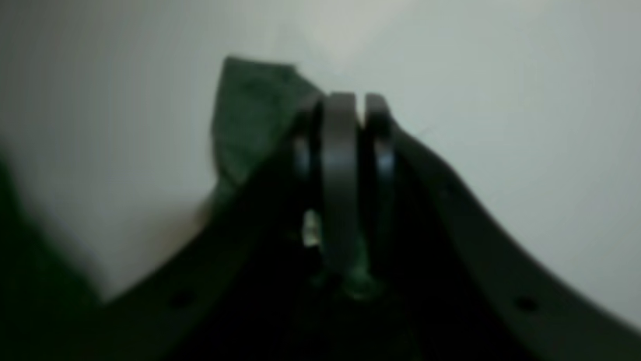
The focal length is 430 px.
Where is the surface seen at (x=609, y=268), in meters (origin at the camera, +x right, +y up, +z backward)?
(0.069, -0.021, -0.098)

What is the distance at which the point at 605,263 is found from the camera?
9.8 centimetres

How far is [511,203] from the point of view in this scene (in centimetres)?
11.0

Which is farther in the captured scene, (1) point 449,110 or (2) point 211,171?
(2) point 211,171

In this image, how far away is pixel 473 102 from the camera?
11.5cm

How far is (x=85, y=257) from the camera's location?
228mm

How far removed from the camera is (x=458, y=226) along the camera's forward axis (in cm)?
7.0

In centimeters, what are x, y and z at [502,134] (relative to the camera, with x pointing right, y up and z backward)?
(4.9, 1.3, -11.1)

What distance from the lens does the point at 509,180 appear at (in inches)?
4.35

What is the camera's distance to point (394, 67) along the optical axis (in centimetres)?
12.9

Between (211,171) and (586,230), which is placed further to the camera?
(211,171)

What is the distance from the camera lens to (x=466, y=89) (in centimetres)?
11.6

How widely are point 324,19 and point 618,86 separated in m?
0.093

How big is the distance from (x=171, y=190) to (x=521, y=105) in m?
0.145

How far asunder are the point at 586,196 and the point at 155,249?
0.168m

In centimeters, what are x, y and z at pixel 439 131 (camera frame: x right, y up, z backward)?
(3.5, 1.4, -12.1)

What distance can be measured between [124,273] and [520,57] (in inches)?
7.48

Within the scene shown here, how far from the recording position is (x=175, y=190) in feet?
0.621

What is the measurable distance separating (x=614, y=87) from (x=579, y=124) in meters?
0.012

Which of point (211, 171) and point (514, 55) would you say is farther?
point (211, 171)

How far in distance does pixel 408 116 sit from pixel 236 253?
7.6 centimetres
